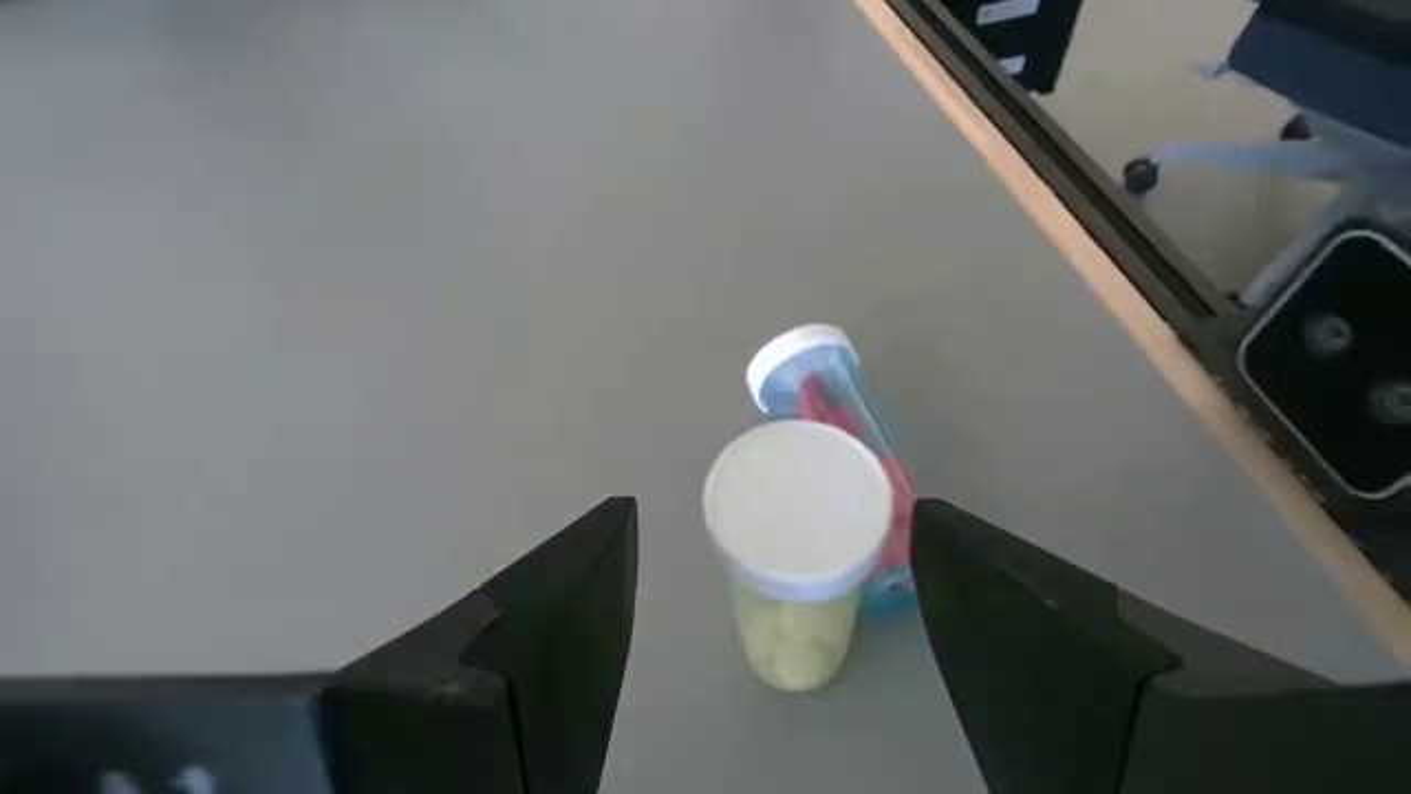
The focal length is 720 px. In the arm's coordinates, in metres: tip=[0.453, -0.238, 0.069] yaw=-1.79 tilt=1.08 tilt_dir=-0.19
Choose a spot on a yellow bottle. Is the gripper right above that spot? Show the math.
Yellow bottle: at (792, 552)
Going straight down, the gripper lands at: (777, 529)
Gap right in the image ≈ 0.001 m
Gap up in the image ≈ -0.009 m
Image right, in the arm's axes = (cos(yaw), sin(yaw)) = (cos(-1.79), sin(-1.79)) = (-0.217, -0.976)
Image up, in the arm's axes = (-sin(yaw), cos(yaw)) = (0.976, -0.217)
Move = gap right * image right + gap up * image up = 0.001 * (-0.217, -0.976) + (-0.009) * (0.976, -0.217) = (-0.009, 0.001) m
Target = tip + move = (0.453, -0.238) + (-0.009, 0.001) = (0.444, -0.237) m
Distance to move = sqrt((-0.009)^2 + 0.001^2) = 0.009 m
Lined up (within 0.02 m)? 0.009 < 0.02, so yes
